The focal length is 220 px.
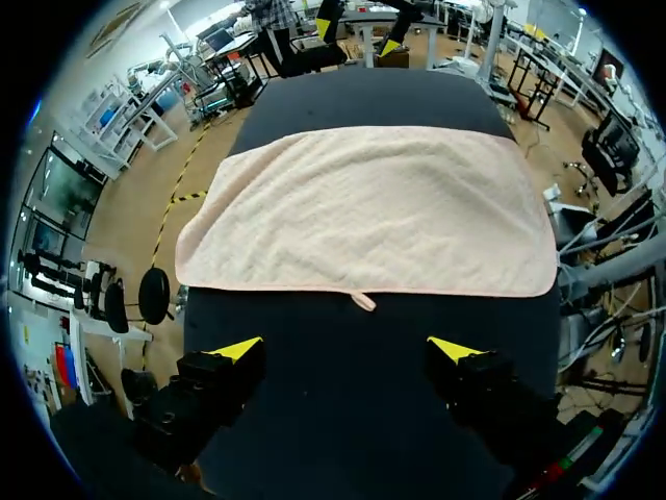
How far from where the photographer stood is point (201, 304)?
0.327 m

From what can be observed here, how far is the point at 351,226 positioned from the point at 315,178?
0.363 feet

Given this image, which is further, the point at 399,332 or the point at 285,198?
the point at 285,198

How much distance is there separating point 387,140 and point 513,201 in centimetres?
26.1

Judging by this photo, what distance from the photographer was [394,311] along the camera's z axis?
28.5cm

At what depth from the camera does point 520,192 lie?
30.1 centimetres

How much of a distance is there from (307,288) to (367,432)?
0.760 ft

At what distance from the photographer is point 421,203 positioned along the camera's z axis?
1.045 ft

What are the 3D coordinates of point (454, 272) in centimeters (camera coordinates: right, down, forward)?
(16.0, 2.1, 28.4)

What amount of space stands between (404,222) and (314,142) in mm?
235

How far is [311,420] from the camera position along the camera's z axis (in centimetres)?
25.3

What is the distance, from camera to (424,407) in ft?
0.780

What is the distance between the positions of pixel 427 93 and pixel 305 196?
421 millimetres

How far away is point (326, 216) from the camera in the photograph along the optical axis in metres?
0.335

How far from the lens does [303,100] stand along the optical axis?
0.451 meters

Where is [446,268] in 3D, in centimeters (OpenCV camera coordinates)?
(14.9, 1.5, 28.8)

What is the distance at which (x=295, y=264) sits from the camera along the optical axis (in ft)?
1.049

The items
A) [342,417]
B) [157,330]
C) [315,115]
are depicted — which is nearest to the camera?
[342,417]

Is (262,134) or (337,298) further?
(262,134)

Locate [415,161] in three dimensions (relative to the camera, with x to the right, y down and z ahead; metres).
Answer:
(0.128, -0.165, 0.341)

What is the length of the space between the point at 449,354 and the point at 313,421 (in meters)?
0.271

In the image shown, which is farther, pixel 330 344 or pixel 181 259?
pixel 181 259

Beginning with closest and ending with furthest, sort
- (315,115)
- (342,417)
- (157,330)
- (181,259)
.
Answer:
(342,417) < (181,259) < (315,115) < (157,330)
